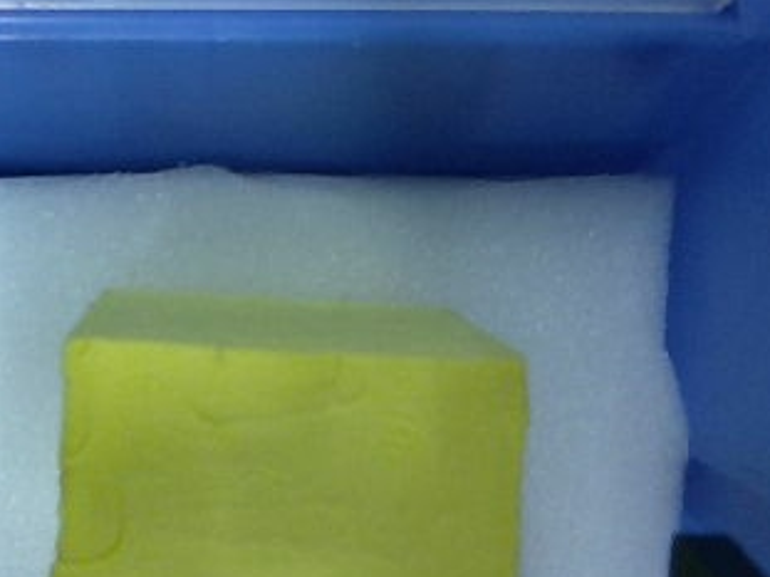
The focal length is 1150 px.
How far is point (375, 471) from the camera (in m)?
0.157
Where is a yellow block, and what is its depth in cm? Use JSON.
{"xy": [293, 536], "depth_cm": 15.7}
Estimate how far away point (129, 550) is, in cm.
15.7
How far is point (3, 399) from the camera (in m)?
0.211
